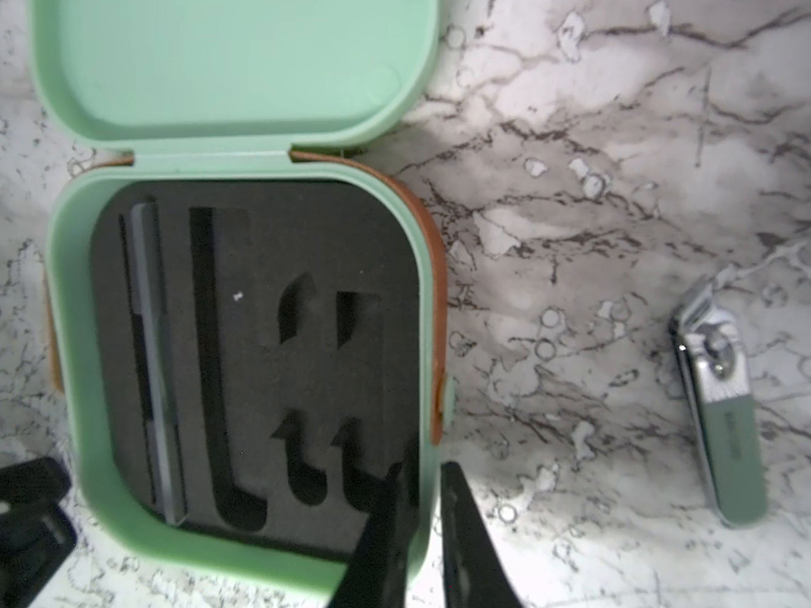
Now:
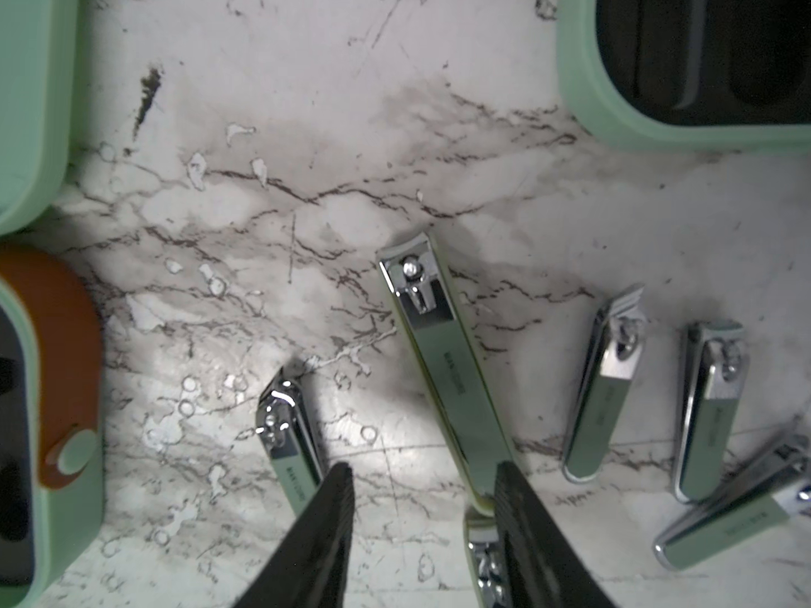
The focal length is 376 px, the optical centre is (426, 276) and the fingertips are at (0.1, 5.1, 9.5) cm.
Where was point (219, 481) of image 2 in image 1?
[585, 442]
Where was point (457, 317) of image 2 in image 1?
out of view
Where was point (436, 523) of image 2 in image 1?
out of view
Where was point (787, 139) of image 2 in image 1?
out of view
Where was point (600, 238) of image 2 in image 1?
out of view
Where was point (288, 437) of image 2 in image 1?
[738, 370]
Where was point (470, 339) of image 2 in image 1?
out of view
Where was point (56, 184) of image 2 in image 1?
[428, 69]
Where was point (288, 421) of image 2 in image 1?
[734, 349]
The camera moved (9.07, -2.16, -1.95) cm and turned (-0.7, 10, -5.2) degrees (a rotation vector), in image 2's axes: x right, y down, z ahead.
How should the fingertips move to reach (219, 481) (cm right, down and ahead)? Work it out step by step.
In image 1: (585, 442)
Lens distortion: small
Without the rotation = (585, 442) rotated by (0.7, -10, 5.2) degrees = (497, 438)
Disparity in x = 497 - 219 = 278 px
Pixels from centre = 497 - 426 = 71 px
Depth = (focal length · move right - pixels from centre · move ahead) / disparity = (376 · 9.07 - 71 · (-1.95)) / 278 = (3410.32 - (-138.45)) / 278 = 3548.77 / 278 = 12.8 cm
Right of the camera ≈ -7.1 cm
Down from the camera ≈ 6.6 cm
Offset = (right, down, depth) - fingertips = (-7.1, 6.6, 12.8) - (0.1, 5.1, 9.5) = (-7.2, 1.5, 3.3) cm
Would closing now pinch that exact spot? no
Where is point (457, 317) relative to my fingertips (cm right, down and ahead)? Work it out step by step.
In image 1: out of view, so can't triangulate
Depth ≈ 10.3 cm
Right of the camera = (x - centre x) · depth / focal length = (457 - 426) · 10.3 / 376 = 0.8 cm
Down from the camera = (y - centre y) · depth / focal length = (317 - 276) · 10.3 / 376 = 1.1 cm
Offset = (right, down, depth) - fingertips = (0.8, 1.1, 10.3) - (0.1, 5.1, 9.5) = (0.7, -4.0, 0.8) cm
Would closing now pinch that exact spot? no
